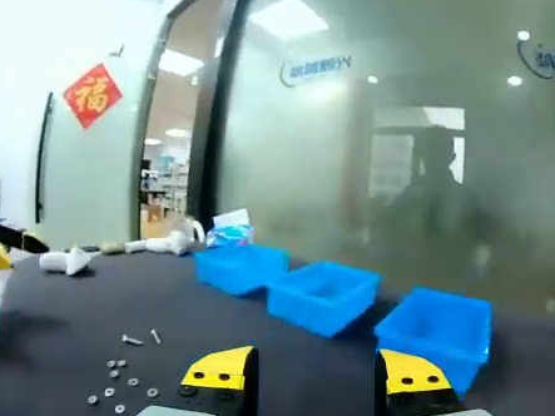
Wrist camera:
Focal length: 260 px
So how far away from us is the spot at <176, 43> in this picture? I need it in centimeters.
Roughly 150.0 centimeters from the viewpoint.
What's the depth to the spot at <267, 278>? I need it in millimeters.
That's 486 millimeters.
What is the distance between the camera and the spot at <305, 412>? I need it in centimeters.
The spot at <305, 412> sits about 17.3 centimeters away.
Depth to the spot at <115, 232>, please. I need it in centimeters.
The camera is 155.2 centimeters from the spot at <115, 232>.
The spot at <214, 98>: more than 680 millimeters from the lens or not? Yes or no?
yes
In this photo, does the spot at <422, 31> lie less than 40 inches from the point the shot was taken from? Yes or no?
yes
